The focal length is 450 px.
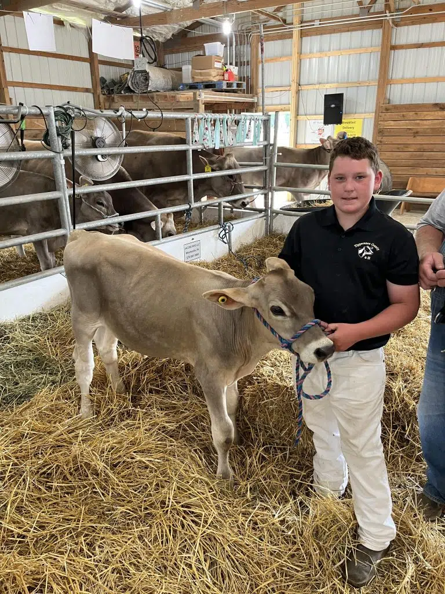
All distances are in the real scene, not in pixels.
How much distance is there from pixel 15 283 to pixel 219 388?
2393 mm

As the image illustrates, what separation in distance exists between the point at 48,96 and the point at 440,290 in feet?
39.5

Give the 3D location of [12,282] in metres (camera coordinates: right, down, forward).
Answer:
(-1.82, -0.12, 3.87)

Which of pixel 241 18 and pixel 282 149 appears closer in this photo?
pixel 282 149

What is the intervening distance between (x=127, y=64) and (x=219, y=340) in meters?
13.8

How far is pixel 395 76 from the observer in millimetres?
12297

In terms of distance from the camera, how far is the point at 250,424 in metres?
2.93

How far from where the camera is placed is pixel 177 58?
48.8 feet

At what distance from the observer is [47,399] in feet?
10.3

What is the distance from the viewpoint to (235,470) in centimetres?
262

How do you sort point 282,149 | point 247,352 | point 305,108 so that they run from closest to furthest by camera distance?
1. point 247,352
2. point 282,149
3. point 305,108

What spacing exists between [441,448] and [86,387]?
2198 mm

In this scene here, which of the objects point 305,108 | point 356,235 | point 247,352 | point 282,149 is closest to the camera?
point 356,235

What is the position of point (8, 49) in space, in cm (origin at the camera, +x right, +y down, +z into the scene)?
(-497, -577, 1038)

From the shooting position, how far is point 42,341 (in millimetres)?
3723

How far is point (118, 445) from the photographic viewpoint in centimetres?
266

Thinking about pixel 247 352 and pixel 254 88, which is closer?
pixel 247 352

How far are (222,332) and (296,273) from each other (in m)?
0.52

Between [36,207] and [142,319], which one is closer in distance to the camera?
[142,319]

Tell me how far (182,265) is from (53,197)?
6.42 feet

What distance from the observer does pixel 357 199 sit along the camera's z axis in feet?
6.16

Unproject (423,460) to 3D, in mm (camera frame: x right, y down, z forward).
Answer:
(1221, 993, 2703)

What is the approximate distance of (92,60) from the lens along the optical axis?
1220cm
